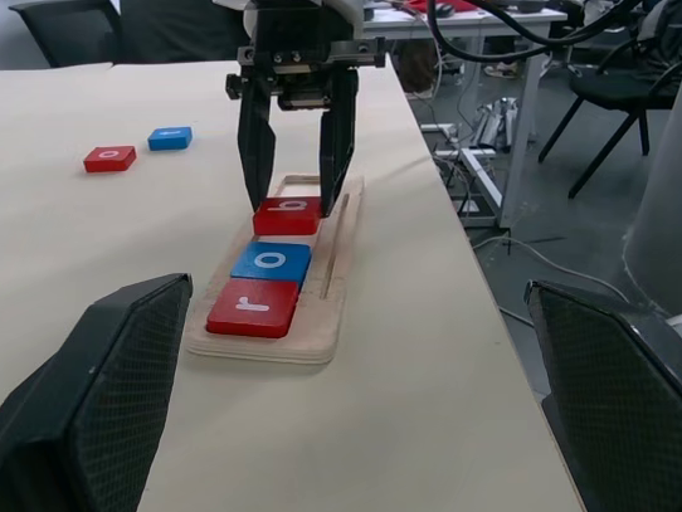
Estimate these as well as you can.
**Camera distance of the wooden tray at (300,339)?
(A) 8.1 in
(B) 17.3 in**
(A)

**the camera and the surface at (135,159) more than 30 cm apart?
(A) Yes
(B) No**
(A)

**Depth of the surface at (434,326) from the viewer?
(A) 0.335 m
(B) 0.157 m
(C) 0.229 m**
(C)

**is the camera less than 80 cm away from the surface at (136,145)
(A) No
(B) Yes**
(B)

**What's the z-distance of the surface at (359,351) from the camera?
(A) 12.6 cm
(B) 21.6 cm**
(B)

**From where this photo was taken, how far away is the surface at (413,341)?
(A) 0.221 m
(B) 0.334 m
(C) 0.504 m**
(A)

